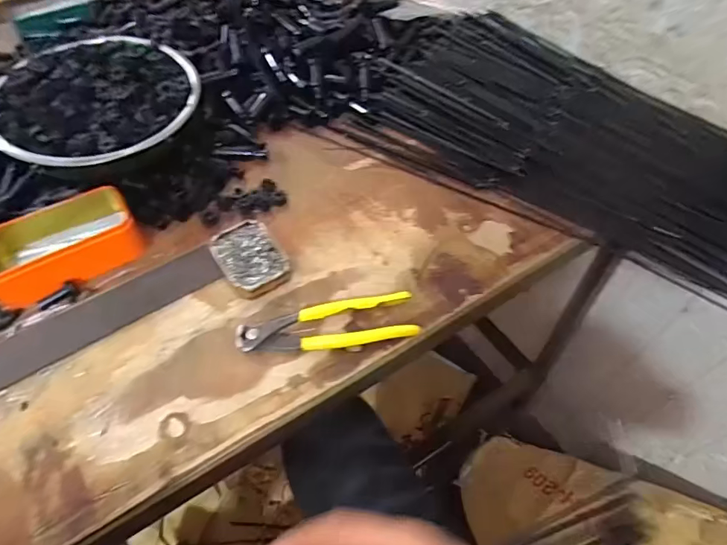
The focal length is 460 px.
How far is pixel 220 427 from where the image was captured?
385mm

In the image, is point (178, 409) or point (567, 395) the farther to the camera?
point (567, 395)

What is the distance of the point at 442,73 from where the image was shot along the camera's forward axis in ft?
1.996

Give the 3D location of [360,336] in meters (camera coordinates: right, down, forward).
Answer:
(-0.002, 0.059, 0.426)

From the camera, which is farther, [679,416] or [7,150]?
[679,416]

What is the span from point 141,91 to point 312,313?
1.075ft

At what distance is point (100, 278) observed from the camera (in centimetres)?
47.6

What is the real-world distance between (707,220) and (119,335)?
0.590m

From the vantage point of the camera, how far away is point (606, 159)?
20.31 inches

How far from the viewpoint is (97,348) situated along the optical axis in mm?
431

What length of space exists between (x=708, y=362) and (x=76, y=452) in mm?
767

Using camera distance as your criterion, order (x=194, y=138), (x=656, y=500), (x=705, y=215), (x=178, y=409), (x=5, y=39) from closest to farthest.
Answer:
(x=178, y=409), (x=705, y=215), (x=194, y=138), (x=656, y=500), (x=5, y=39)

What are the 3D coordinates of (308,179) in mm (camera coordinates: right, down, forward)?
(-69, -115, 569)

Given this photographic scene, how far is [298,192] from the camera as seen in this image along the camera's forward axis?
55.5 centimetres

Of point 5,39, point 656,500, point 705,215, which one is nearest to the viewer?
point 705,215

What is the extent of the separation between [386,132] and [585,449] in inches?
32.39

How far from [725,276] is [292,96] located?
0.550 metres

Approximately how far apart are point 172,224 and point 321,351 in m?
0.243

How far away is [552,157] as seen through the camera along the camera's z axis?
535 mm

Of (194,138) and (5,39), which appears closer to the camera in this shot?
(194,138)

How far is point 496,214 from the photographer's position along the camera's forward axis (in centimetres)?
52.1

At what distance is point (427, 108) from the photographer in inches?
23.55

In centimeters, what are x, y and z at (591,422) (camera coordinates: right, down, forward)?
(47.0, 31.0, 94.4)
